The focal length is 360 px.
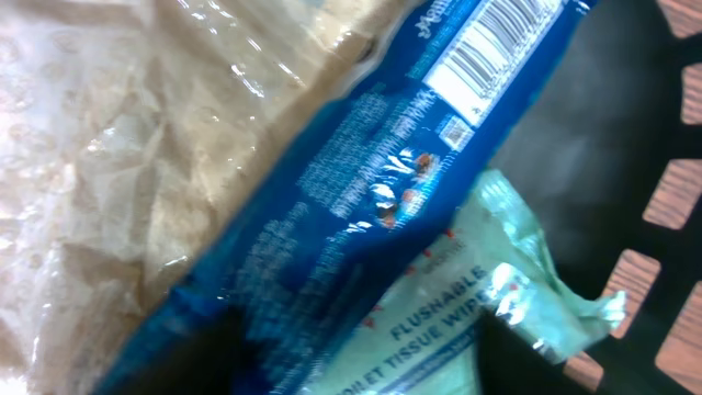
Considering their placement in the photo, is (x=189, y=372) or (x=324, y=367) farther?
(x=324, y=367)

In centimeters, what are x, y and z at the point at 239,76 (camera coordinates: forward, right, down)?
(10.1, -3.2, -3.5)

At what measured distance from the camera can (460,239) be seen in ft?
0.28

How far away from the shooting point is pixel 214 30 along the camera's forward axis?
0.10 m

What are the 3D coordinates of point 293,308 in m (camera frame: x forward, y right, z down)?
(0.079, -0.013, 0.025)

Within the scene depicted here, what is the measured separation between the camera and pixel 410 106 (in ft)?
0.26

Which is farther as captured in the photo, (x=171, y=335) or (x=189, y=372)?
(x=171, y=335)

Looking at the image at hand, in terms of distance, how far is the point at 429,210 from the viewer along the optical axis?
0.268 feet

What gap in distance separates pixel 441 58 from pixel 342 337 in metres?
0.07

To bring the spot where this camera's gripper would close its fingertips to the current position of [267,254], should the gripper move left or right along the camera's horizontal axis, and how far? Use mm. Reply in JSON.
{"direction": "left", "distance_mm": 18}

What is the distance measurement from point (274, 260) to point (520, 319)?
5.8 centimetres

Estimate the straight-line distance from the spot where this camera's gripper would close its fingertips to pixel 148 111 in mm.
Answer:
80

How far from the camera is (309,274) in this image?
79mm

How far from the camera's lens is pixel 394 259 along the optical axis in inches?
3.21

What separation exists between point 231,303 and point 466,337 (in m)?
0.05

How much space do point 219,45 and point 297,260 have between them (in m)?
0.07

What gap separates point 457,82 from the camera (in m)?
0.08

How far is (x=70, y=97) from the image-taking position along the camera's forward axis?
0.09 meters

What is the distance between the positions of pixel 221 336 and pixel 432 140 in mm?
61

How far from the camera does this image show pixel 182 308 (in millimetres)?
84

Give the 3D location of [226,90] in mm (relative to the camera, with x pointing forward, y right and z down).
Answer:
(101, -36, -31)

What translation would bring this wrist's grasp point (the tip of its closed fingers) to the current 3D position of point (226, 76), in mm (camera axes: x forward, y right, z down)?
(6, -35, -68)
